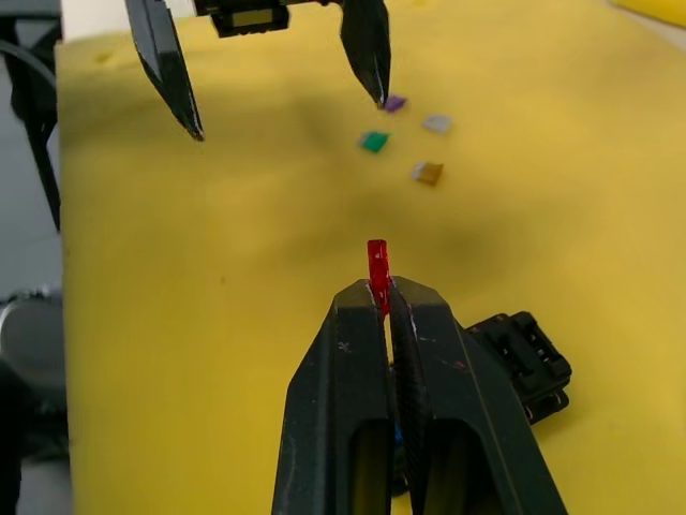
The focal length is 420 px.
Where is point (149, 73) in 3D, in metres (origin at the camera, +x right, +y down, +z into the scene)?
(-0.068, -0.065, 0.147)

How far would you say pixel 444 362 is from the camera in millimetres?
65

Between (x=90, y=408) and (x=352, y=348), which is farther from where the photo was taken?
(x=90, y=408)

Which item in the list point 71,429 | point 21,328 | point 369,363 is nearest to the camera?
point 369,363

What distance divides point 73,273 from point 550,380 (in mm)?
251

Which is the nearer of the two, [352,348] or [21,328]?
[352,348]

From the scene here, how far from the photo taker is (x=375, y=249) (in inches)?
4.08

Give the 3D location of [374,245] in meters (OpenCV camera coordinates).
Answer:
(0.008, -0.003, 0.105)

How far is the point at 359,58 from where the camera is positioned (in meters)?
0.180

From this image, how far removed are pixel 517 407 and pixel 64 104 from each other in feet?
1.276

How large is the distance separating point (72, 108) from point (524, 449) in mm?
384

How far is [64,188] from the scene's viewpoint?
27.7cm

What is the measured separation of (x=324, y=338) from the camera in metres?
0.073

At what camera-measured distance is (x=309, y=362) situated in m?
0.070

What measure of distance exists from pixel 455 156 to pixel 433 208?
5.4 cm

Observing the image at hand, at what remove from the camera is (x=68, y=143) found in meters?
0.302

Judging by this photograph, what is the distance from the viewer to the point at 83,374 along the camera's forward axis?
202mm

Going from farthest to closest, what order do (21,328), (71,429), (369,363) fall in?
(21,328), (71,429), (369,363)

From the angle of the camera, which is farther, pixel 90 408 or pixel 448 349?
pixel 90 408

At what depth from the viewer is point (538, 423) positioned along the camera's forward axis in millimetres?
186

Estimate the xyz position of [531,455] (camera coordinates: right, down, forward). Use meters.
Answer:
(0.026, 0.027, 0.057)
